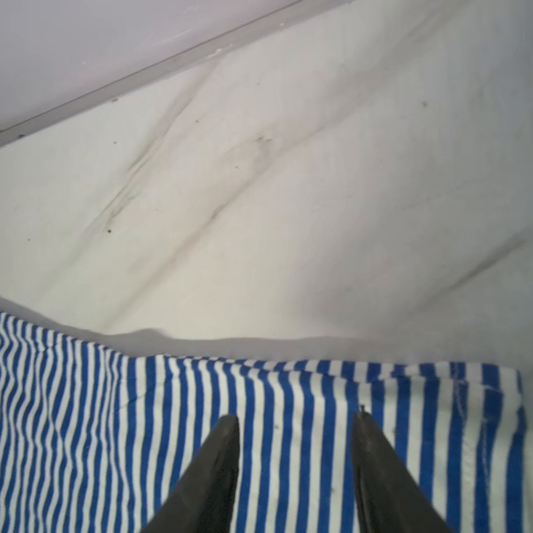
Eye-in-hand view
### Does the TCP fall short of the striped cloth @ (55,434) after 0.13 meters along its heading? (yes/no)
no

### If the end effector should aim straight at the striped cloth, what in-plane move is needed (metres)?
left 0.148, down 0.085

